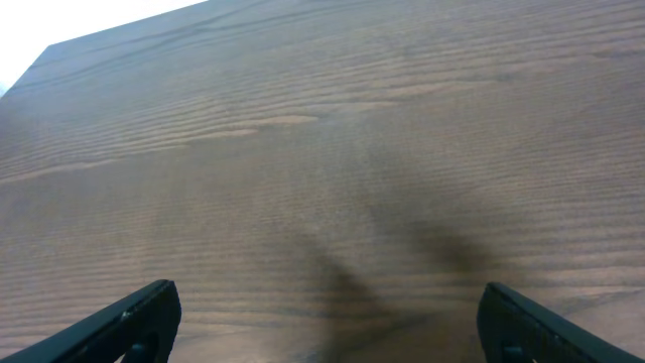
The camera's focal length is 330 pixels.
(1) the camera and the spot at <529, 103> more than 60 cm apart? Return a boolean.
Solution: false
